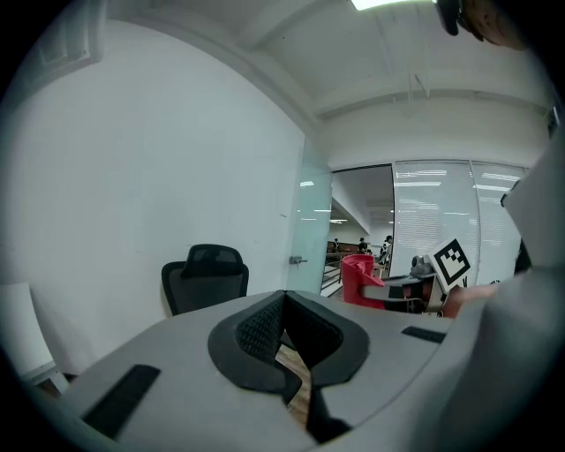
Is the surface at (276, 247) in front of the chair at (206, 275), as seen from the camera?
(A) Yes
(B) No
(B)
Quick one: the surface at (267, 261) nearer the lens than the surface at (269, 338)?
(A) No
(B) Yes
(A)
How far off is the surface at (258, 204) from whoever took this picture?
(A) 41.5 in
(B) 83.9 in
(A)
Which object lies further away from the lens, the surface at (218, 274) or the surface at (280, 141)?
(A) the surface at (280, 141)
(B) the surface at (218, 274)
(A)
